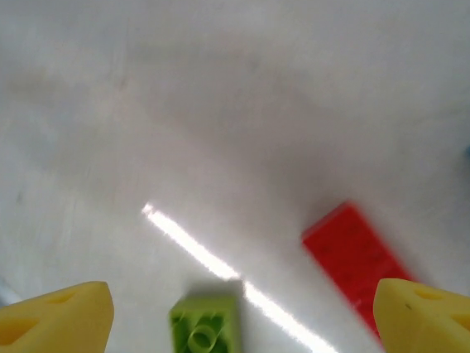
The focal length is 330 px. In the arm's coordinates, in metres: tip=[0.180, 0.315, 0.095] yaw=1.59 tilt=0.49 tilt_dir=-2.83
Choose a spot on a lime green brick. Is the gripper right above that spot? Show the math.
Lime green brick: at (204, 322)
Where the gripper would land: (265, 239)
Error right in the picture ≈ -0.030 m
Error up in the picture ≈ -0.038 m
Picture right, in the arm's axes = (cos(yaw), sin(yaw)) = (cos(1.59), sin(1.59)) = (-0.019, 1.000)
Picture up, in the arm's axes = (-sin(yaw), cos(yaw)) = (-1.000, -0.019)
Move = error right × picture right + error up × picture up = -0.030 × (-0.019, 1.000) + (-0.038) × (-1.000, -0.019) = (0.039, -0.029) m
Goal = tip + move = (0.180, 0.315) + (0.039, -0.029) = (0.219, 0.286) m
Length of the move = √(0.039² + (-0.029)²) = 0.049 m
Lined up (within 0.02 m)? 0.049 ≥ 0.02, so no
